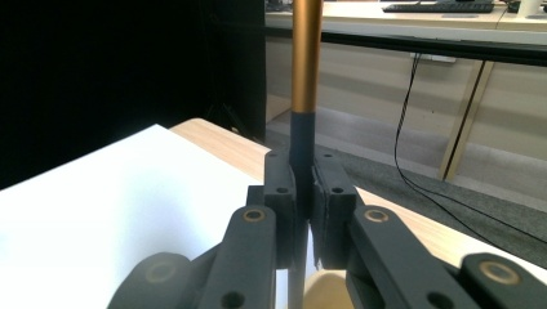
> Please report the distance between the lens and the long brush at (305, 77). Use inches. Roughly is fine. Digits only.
3
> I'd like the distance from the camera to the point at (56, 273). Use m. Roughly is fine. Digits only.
0.32
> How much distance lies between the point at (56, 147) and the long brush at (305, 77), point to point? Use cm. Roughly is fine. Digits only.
96
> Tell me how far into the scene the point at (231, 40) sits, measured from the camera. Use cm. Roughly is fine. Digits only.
120
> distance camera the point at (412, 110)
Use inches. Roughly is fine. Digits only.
50
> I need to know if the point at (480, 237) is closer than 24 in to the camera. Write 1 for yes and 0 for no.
0
